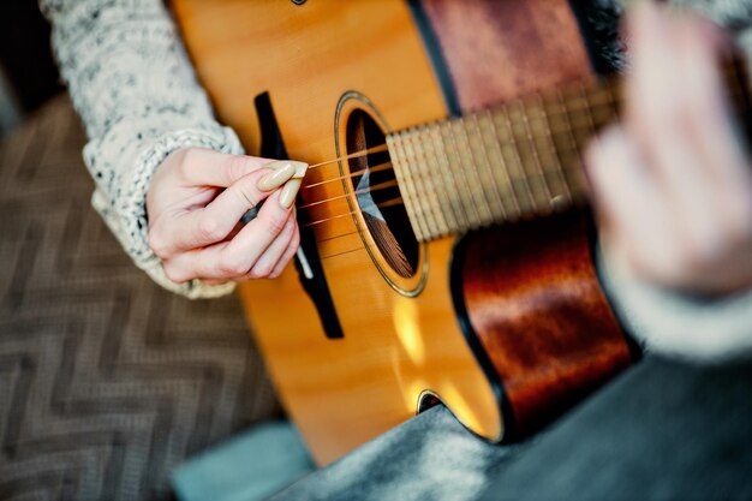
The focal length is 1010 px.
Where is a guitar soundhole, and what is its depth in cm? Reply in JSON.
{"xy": [381, 196], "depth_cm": 59.7}
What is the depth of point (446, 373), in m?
0.595
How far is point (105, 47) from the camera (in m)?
0.662
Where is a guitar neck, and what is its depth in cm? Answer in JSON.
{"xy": [500, 160], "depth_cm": 50.6}
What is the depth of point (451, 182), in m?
0.528
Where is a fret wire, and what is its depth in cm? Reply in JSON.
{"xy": [537, 162], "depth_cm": 49.4}
